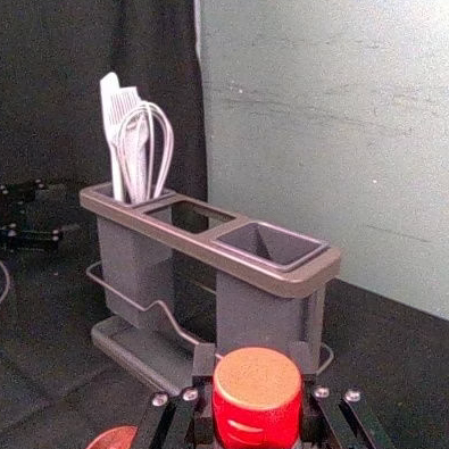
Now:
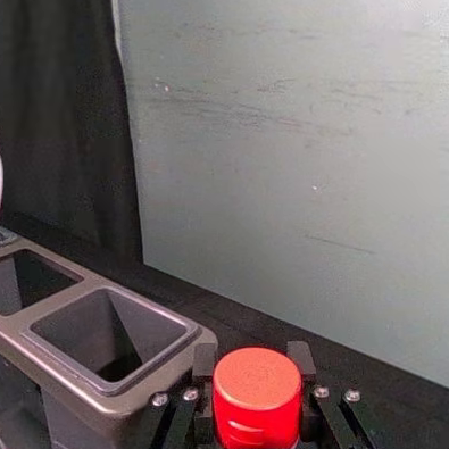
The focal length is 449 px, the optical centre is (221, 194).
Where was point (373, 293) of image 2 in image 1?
[425, 278]
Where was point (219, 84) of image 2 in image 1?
[290, 88]
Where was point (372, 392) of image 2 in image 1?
[431, 336]
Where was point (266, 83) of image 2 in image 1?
[334, 87]
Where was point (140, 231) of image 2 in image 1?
hidden
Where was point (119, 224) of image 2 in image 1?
hidden
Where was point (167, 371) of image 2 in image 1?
[314, 263]
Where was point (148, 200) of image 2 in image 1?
[217, 191]
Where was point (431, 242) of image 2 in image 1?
out of view
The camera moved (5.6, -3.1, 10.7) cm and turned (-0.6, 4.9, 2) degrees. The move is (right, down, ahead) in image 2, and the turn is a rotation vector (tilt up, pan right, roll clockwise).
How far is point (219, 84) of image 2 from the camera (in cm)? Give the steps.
In image 1: (290, 88)
Lens distortion: small
Without the rotation = (290, 88) rotated by (0.6, -4.9, -2) degrees = (247, 82)
Disparity in x = 247 - 219 = 28 px
Pixels from centre = 247 - 221 = 26 px
Depth = (focal length × move right - pixels from centre × move ahead) / disparity = (449 × 5.6 - 26 × 10.7) / 28 = (2514.4 - 278.2) / 28 = 2236.2 / 28 = 79.9 cm
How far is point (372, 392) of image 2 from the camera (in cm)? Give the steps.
In image 1: (431, 336)
Lens distortion: small
Without the rotation = (431, 336) rotated by (0.6, -4.9, -2) degrees = (390, 319)
Disparity in y = 319 - 392 = -73 px
Pixels from centre = 319 - 194 = 125 px
Depth = (focal length × move down - pixels from centre × move ahead) / disparity = (449 × (-3.1) - 125 × 10.7) / (-73) = (-1391.9 - 1337.5) / (-73) = -2729.4 / (-73) = 37.4 cm
